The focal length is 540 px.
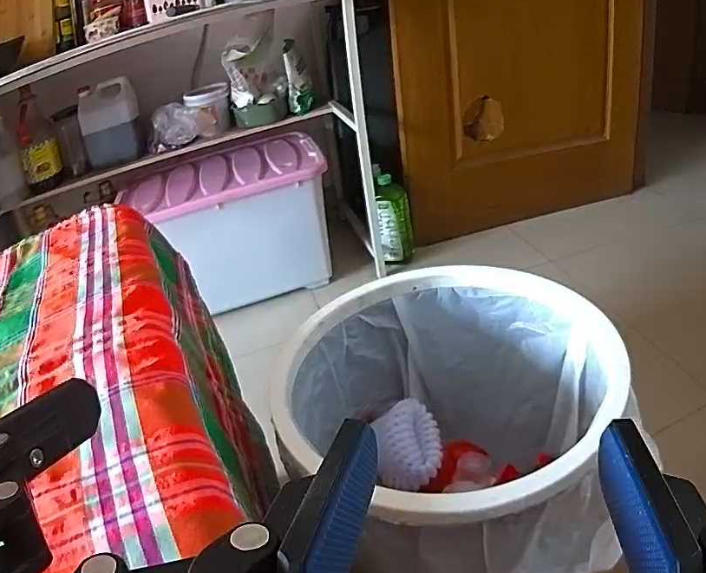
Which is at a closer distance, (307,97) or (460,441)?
(460,441)

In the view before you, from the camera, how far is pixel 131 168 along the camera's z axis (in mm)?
1336

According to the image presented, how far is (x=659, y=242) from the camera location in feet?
4.21

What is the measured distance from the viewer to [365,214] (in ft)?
4.62

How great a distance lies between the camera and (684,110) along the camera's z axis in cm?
233.6

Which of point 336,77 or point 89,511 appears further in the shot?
point 336,77

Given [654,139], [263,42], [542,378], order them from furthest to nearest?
[654,139] > [263,42] > [542,378]

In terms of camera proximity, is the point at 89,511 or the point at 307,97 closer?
the point at 89,511

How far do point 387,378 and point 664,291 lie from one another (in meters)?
0.95

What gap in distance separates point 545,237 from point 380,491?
1249mm

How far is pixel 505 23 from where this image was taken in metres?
1.19

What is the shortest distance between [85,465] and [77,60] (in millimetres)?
1000

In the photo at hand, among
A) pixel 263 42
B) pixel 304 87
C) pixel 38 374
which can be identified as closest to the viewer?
pixel 38 374

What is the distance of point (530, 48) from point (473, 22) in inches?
7.21

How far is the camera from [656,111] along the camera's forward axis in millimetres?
2297

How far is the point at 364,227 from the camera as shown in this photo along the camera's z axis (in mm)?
1441

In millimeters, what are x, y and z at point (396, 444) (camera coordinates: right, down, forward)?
(30, 118, 390)

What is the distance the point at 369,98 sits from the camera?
1.35 meters

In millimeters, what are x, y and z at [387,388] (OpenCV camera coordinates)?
(29, 90, 466)

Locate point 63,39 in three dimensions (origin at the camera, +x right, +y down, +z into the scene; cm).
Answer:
(-81.5, -63.9, 116.8)

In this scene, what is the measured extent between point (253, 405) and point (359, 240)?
627 mm

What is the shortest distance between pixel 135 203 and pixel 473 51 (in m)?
0.90

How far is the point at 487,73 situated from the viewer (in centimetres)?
124.8
